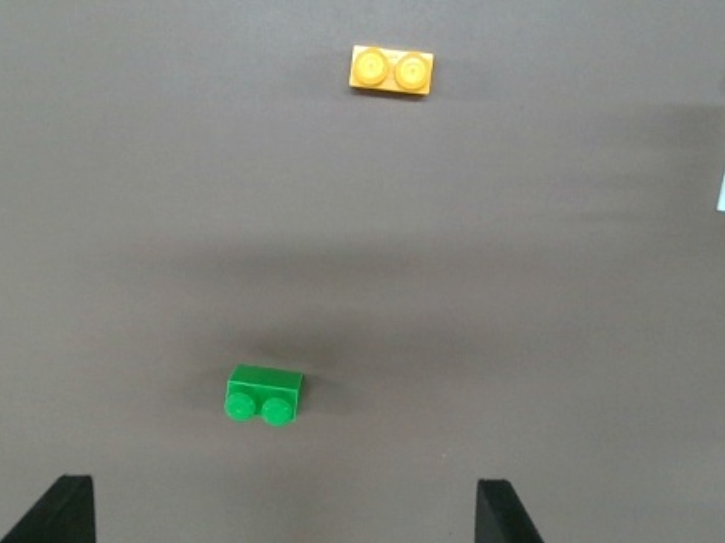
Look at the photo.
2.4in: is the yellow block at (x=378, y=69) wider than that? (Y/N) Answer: N.
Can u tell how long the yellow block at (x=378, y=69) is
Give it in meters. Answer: Around 0.063m, longest side.
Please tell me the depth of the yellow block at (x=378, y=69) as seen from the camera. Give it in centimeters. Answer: About 50.5cm.
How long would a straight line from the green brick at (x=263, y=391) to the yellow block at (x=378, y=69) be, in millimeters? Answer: Estimated: 286mm.
